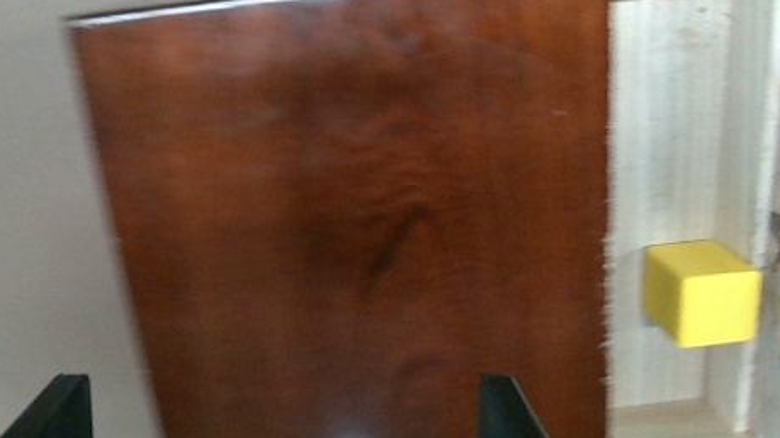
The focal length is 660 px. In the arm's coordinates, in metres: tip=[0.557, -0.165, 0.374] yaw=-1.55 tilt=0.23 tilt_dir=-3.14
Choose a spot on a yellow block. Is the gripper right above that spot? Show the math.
Yellow block: at (702, 292)
Spot straight below the gripper: (304, 172)
Offset right in the image ≈ 0.236 m
Offset up in the image ≈ -0.097 m
Image right, in the arm's axes = (cos(yaw), sin(yaw)) = (cos(-1.55), sin(-1.55)) = (0.021, -1.000)
Image up, in the arm's axes = (-sin(yaw), cos(yaw)) = (1.000, 0.021)
Move = offset right · image right + offset up · image up = 0.236 · (0.021, -1.000) + (-0.097) · (1.000, 0.021) = (-0.092, -0.238) m
Goal = tip + move = (0.557, -0.165) + (-0.092, -0.238) = (0.465, -0.403) m
Length of the move = √((-0.092)² + (-0.238)²) = 0.255 m
Lined up (within 0.02 m)? 0.255 ≥ 0.02, so no
